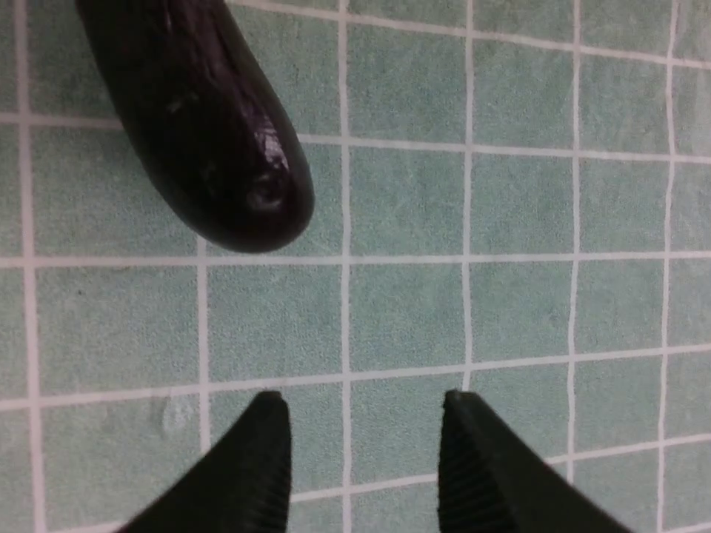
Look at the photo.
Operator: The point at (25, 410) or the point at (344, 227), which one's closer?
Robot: point at (25, 410)
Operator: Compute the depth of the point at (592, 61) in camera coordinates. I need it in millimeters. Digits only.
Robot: 255
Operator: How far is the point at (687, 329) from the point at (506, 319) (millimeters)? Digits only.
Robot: 92
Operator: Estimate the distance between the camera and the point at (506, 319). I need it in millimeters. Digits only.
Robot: 247
